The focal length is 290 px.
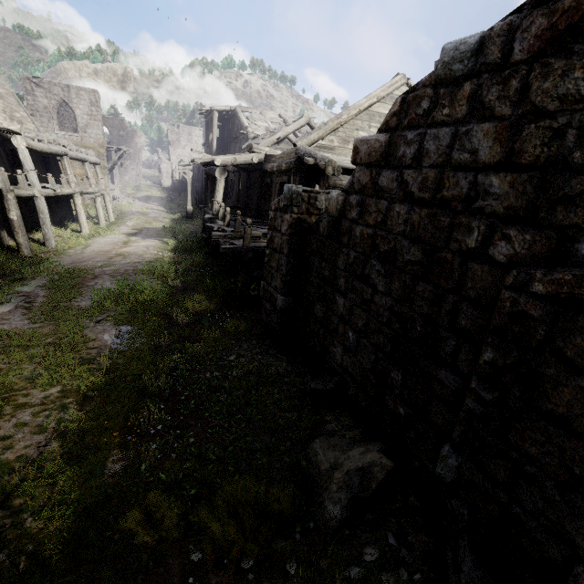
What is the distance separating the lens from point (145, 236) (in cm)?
1884

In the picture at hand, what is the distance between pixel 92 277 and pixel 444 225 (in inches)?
437

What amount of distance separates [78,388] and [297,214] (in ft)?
16.1

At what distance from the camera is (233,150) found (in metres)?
30.8

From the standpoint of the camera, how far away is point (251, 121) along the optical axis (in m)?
26.8

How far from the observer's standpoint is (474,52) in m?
2.80

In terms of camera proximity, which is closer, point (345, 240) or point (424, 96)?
point (424, 96)

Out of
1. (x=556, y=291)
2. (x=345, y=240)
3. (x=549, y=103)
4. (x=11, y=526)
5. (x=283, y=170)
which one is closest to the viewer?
(x=556, y=291)

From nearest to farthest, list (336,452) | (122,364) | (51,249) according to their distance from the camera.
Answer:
1. (336,452)
2. (122,364)
3. (51,249)

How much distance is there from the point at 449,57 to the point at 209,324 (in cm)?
678

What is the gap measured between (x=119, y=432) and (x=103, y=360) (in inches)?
78.1

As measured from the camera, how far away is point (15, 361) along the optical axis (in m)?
5.24

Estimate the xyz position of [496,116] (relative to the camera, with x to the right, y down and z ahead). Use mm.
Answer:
(1864, -1598, 2656)

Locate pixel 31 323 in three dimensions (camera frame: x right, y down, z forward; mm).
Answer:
(-6022, 728, 6750)

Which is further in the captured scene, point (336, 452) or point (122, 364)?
point (122, 364)

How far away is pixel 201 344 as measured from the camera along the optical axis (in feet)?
21.3

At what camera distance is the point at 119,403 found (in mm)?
4637

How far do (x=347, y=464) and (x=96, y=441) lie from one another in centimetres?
335

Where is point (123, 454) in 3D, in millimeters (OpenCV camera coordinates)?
(-2231, 2158, 3869)

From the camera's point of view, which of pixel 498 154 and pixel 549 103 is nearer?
pixel 549 103

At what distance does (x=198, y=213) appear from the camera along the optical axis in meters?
34.9

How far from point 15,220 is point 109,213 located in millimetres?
13781

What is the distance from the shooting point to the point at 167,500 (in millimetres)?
3295
